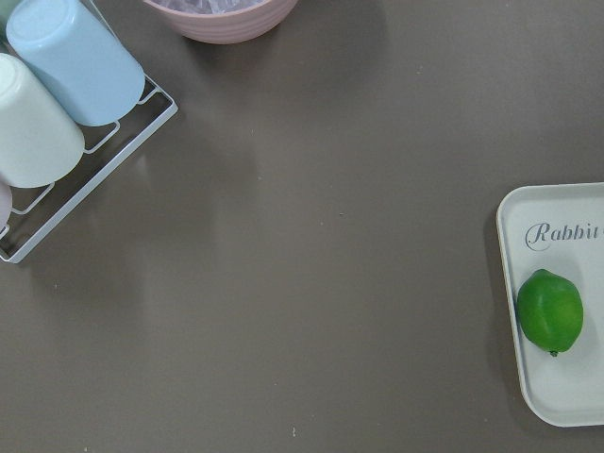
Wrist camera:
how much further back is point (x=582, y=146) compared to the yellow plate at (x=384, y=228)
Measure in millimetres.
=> I don't see the yellow plate anywhere in the frame.
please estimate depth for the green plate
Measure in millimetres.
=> I can't find the green plate in this picture.
What depth does the camera see point (x=455, y=46) at? Measure in millimetres.
=> I'd say 470 millimeters.
